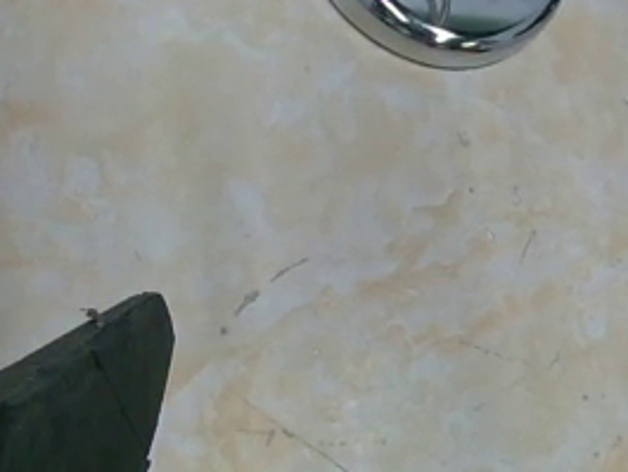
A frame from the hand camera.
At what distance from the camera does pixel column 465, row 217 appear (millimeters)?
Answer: 432 mm
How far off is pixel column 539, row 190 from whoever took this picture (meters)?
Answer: 0.448 m
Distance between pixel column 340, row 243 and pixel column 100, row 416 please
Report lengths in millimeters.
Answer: 286 mm
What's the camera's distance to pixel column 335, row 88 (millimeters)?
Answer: 417 mm
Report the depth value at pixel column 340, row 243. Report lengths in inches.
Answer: 16.1 in
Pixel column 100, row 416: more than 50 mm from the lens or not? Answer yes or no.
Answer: Yes
